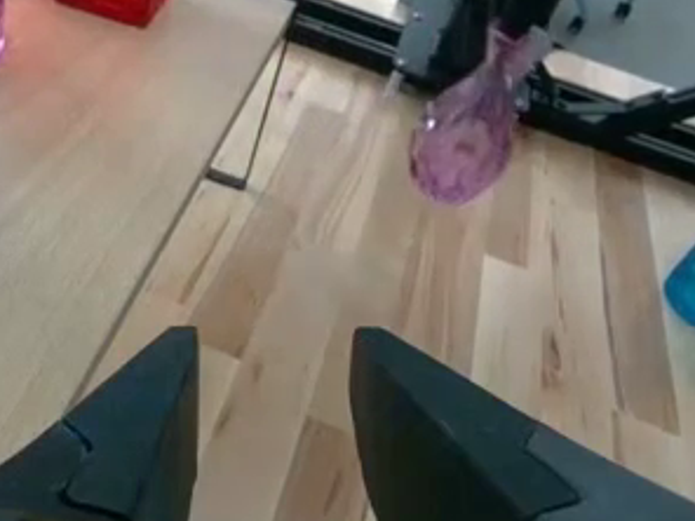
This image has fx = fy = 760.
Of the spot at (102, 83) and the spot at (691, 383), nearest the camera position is the spot at (102, 83).
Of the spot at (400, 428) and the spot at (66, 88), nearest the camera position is the spot at (400, 428).
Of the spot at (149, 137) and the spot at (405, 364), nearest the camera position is the spot at (405, 364).
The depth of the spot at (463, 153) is 47.1 cm.
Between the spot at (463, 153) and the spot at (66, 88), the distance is 24.3 cm.
